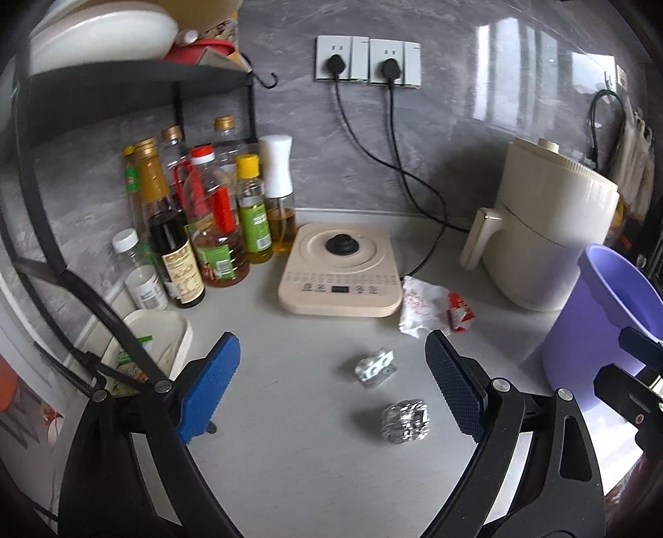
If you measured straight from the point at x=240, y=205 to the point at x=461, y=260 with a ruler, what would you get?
The distance separating the point at x=240, y=205 and the point at x=461, y=260 is roughly 14.9 inches.
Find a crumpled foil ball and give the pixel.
x=405, y=421
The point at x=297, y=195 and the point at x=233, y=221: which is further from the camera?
When the point at x=297, y=195 and the point at x=233, y=221 are compared by camera distance, the farther is the point at x=297, y=195.
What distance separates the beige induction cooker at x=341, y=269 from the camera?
Looking through the camera, the beige induction cooker at x=341, y=269 is about 14.9 inches away.
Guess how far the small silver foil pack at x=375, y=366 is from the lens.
The range from the camera to the small silver foil pack at x=375, y=366 is 10.0 inches.
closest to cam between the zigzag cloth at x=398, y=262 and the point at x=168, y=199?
This image doesn't seem to have a zigzag cloth in it.
